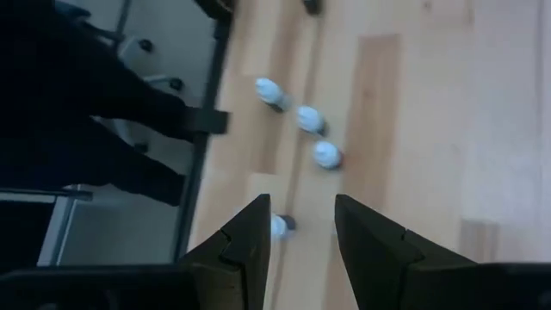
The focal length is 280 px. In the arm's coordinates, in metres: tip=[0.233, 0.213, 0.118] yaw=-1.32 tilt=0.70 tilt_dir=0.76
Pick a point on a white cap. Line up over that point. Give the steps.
White cap: pixel (325, 151)
Spot straight below the gripper: (350, 213)
Error right in the picture: about -0.009 m
Error up in the picture: about 0.044 m
Picture right, in the arm's axes = (cos(yaw), sin(yaw)) = (cos(-1.32), sin(-1.32)) = (0.248, -0.969)
Picture up, in the arm's axes = (-sin(yaw), cos(yaw)) = (0.969, 0.248)
Move = error right * picture right + error up * picture up = -0.009 * (0.248, -0.969) + 0.044 * (0.969, 0.248) = (0.040, 0.020) m
Goal = tip + move = (0.233, 0.213) + (0.040, 0.020) = (0.273, 0.233) m
Distance to move = sqrt(0.040^2 + 0.020^2) = 0.045 m
Lined up before moving (within 0.02 m)? 0.045 >= 0.02, so no
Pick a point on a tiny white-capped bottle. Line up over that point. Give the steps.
Tiny white-capped bottle: pixel (270, 93)
Spot straight below the gripper: (350, 213)
Error right in the picture: about -0.056 m
Error up in the picture: about 0.100 m
Picture right, in the arm's axes = (cos(yaw), sin(yaw)) = (cos(-1.32), sin(-1.32)) = (0.248, -0.969)
Picture up, in the arm's axes = (-sin(yaw), cos(yaw)) = (0.969, 0.248)
Move = error right * picture right + error up * picture up = -0.056 * (0.248, -0.969) + 0.100 * (0.969, 0.248) = (0.083, 0.079) m
Goal = tip + move = (0.233, 0.213) + (0.083, 0.079) = (0.316, 0.292) m
Distance to move = sqrt(0.083^2 + 0.079^2) = 0.115 m
Lined up before moving (within 0.02 m)? 0.115 >= 0.02, so no
